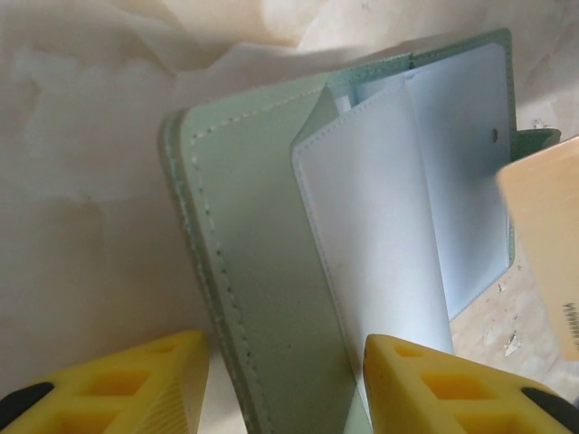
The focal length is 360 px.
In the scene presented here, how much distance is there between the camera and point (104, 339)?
0.084 meters

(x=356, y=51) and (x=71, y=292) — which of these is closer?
(x=71, y=292)

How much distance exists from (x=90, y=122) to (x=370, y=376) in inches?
3.42

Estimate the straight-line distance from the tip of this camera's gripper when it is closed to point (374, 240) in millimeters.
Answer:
37

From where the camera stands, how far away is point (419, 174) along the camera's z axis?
0.108 meters

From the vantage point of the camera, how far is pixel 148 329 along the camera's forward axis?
89 mm

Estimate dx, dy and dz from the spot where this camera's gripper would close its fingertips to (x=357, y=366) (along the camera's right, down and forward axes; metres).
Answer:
(0.019, 0.005, 0.001)

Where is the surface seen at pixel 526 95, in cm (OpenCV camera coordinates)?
(10.7, -5.5, 15.5)

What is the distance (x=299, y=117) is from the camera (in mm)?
77

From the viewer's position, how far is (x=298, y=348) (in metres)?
0.080

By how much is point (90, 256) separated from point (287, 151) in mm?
49

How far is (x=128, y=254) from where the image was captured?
83 millimetres

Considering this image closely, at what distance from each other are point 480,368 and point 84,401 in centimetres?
7.4

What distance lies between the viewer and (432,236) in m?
0.116

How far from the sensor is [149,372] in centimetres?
6.9

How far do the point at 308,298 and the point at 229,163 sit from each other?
0.115 feet

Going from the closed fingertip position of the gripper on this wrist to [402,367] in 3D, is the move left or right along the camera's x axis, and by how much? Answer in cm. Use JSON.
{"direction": "right", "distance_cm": 2.3}

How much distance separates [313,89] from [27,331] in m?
0.082

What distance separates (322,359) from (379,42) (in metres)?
0.093

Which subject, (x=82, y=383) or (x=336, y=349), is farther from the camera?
(x=336, y=349)

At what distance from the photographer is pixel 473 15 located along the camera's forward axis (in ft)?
0.420

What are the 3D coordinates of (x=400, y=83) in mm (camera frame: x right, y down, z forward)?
(35, -41, 106)

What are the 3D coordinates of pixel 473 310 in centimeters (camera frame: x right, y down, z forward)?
(8.9, 4.2, 16.5)

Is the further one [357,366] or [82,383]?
[357,366]

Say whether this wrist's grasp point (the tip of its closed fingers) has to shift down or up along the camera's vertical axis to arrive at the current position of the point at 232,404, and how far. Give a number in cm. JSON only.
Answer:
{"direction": "down", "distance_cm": 2.1}
